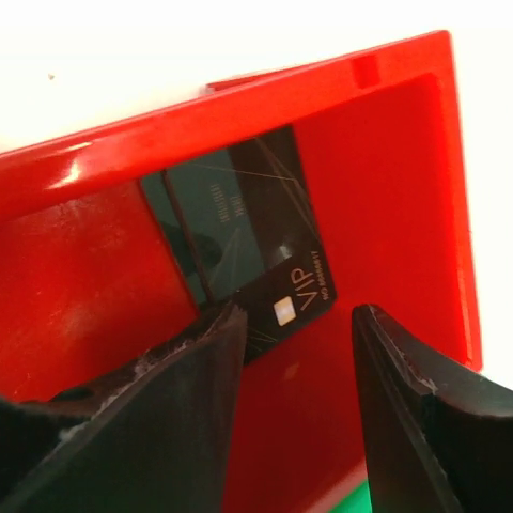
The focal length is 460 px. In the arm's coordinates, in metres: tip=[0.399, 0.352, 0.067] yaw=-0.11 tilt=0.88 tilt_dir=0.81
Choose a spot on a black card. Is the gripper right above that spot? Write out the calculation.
Black card: pixel (251, 230)
Where the gripper would land: (234, 281)
Gap right in the picture ~ 0.008 m
Gap up in the picture ~ 0.019 m
Picture right, in the arm's axes = (cos(yaw), sin(yaw)) = (cos(-0.11), sin(-0.11)) = (0.994, -0.110)
Picture up, in the arm's axes = (-sin(yaw), cos(yaw)) = (0.110, 0.994)
Move = gap right * picture right + gap up * picture up = 0.008 * (0.994, -0.110) + 0.019 * (0.110, 0.994) = (0.010, 0.018) m
New position = tip + move = (0.399, 0.352) + (0.010, 0.018) = (0.409, 0.370) m
Distance to move = sqrt(0.010**2 + 0.018**2) = 0.021 m
Lined up (within 0.02 m)? 0.021 >= 0.02, so no
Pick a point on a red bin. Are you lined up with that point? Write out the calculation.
Red bin: pixel (48, 289)
Where the gripper would land: (234, 281)
Gap right in the picture ~ -0.065 m
Gap up in the picture ~ 0.006 m
Picture right, in the arm's axes = (cos(yaw), sin(yaw)) = (cos(-0.11), sin(-0.11)) = (0.994, -0.110)
Picture up, in the arm's axes = (-sin(yaw), cos(yaw)) = (0.110, 0.994)
Move = gap right * picture right + gap up * picture up = -0.065 * (0.994, -0.110) + 0.006 * (0.110, 0.994) = (-0.064, 0.013) m
New position = tip + move = (0.399, 0.352) + (-0.064, 0.013) = (0.335, 0.365) m
Distance to move = sqrt((-0.064)**2 + 0.013**2) = 0.065 m
Lined up (within 0.02 m)? 0.065 >= 0.02, so no
